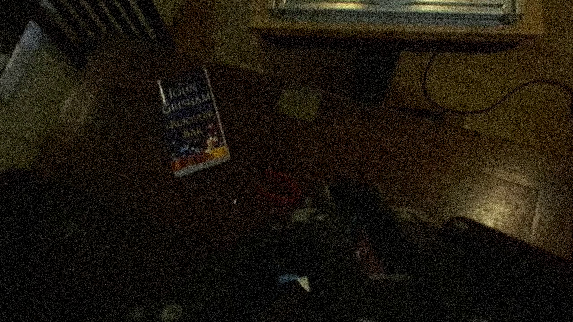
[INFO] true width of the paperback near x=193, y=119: 10 centimeters
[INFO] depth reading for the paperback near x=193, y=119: 61 centimeters
